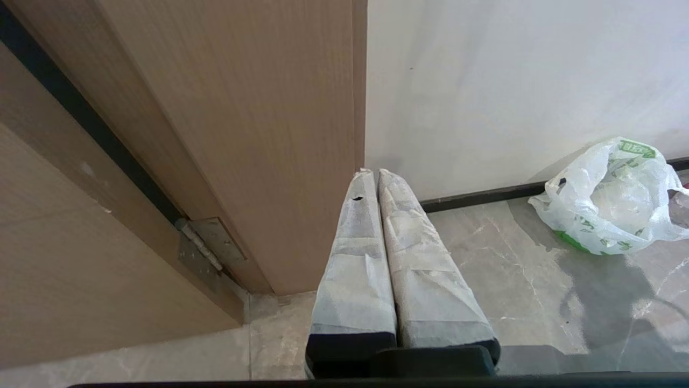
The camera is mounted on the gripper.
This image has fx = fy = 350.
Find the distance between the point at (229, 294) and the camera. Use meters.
0.67 m
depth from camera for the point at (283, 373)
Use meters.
0.70 m
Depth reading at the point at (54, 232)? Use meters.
0.36 m
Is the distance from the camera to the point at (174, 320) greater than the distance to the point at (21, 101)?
yes
